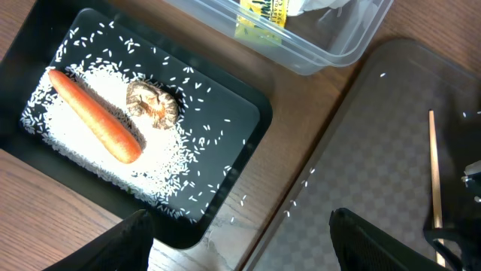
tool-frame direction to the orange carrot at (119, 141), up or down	Down.
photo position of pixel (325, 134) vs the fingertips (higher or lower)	Higher.
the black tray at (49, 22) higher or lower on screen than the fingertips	Higher.
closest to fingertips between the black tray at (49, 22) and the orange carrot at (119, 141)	The orange carrot.
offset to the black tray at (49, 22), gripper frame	8.4 inches to the left, 2.6 inches up and 8.8 inches forward.
